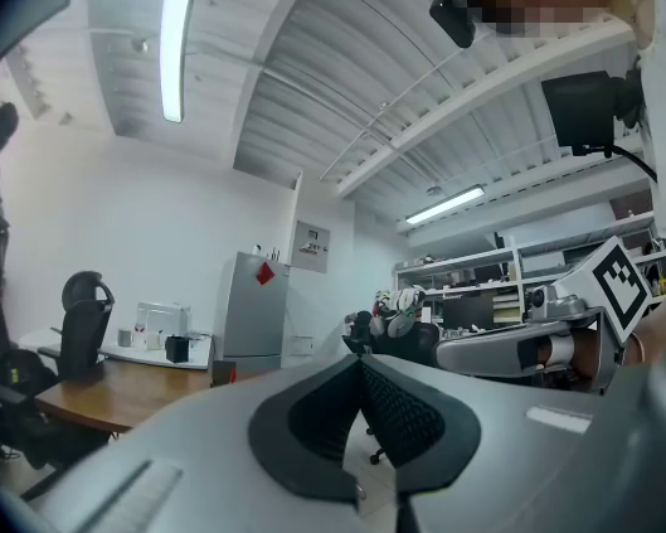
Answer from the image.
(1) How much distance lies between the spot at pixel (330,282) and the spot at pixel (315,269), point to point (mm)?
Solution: About 284 mm
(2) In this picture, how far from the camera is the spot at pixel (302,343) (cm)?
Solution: About 218.2 cm
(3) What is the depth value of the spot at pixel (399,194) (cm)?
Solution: About 292.2 cm
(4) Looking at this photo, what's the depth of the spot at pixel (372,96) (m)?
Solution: About 1.435 m
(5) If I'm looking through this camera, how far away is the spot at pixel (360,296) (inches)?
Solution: About 115.9 in
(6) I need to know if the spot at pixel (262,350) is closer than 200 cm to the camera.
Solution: Yes
